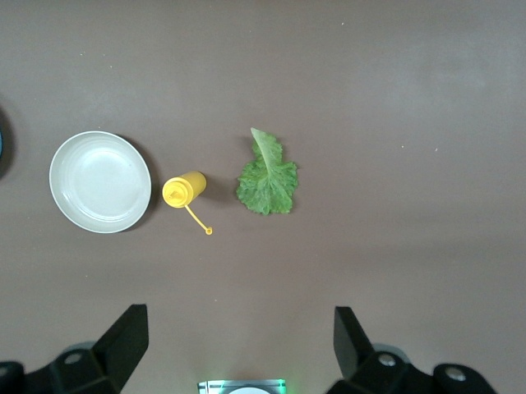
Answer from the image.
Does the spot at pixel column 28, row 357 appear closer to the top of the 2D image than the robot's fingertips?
No.
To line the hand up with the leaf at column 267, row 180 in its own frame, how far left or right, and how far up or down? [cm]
Aligning the claw with the leaf at column 267, row 180 in the tool frame takes 2.0 centimetres to the right and 4.3 centimetres up.
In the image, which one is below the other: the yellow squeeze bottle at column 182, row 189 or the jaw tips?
In the image, the jaw tips are below the yellow squeeze bottle at column 182, row 189.
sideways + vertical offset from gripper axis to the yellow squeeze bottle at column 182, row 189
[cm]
Move the gripper 11.1 centimetres to the left and 3.6 centimetres up.
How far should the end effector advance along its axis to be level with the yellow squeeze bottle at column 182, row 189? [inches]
12.8 inches more.
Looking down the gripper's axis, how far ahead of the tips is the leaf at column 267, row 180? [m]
0.446 metres forward.
